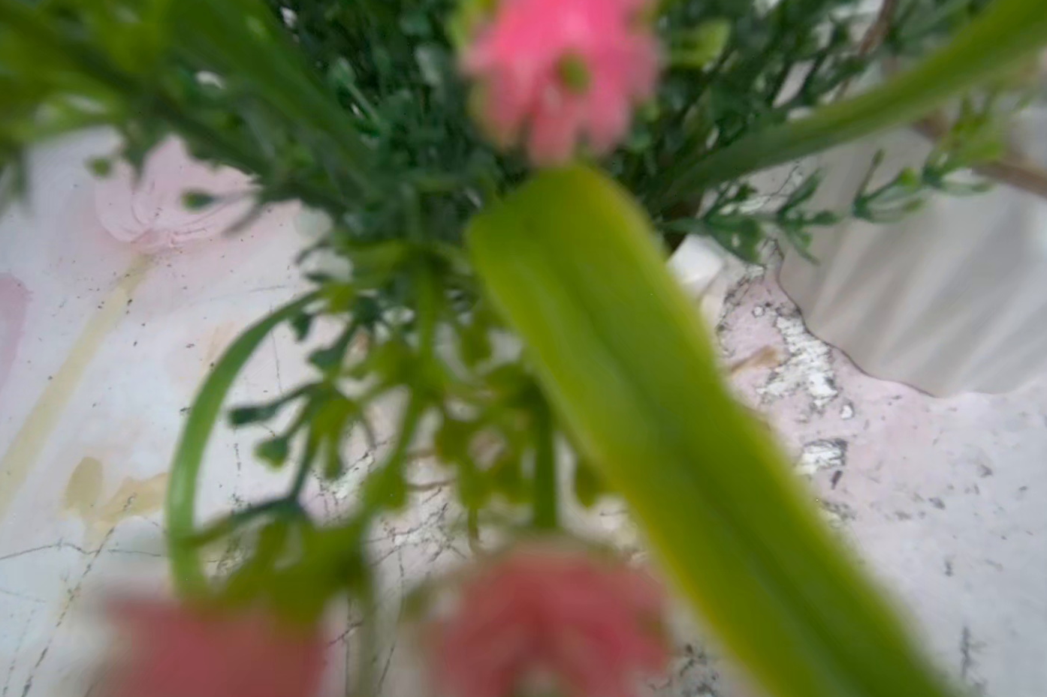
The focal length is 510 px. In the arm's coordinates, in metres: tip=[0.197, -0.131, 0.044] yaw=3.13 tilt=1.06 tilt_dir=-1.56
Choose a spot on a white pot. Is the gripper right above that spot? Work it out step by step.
White pot: pixel (951, 296)
Where the gripper would land: (561, 666)
Offset right in the image ≈ 0.099 m
Offset up in the image ≈ 0.071 m
Image right, in the arm's axes = (cos(yaw), sin(yaw)) = (cos(3.13), sin(3.13)) = (-1.000, 0.012)
Image up, in the arm's axes = (-sin(yaw), cos(yaw)) = (-0.012, -1.000)
Move = offset right × image right + offset up × image up = 0.099 × (-1.000, 0.012) + 0.071 × (-0.012, -1.000) = (-0.100, -0.070) m
Target = tip + move = (0.197, -0.131) + (-0.100, -0.070) = (0.097, -0.201) m
Length of the move = √((-0.100)² + (-0.070)²) = 0.122 m
Lined up (within 0.02 m)? 0.122 ≥ 0.02, so no
